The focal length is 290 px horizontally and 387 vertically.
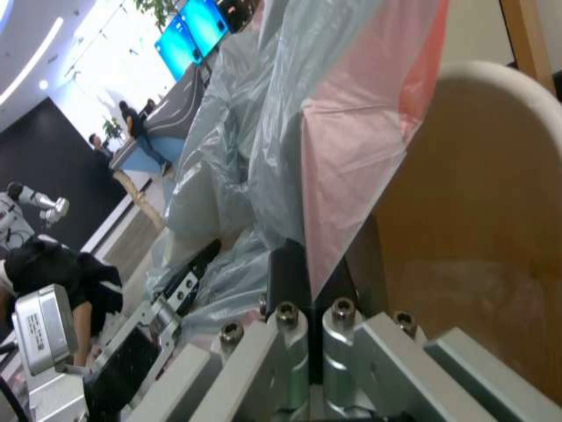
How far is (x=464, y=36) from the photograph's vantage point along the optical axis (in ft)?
1.048

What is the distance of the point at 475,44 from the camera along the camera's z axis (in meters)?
0.320

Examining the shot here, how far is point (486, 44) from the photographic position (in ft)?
1.032

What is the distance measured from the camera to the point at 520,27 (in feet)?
0.971
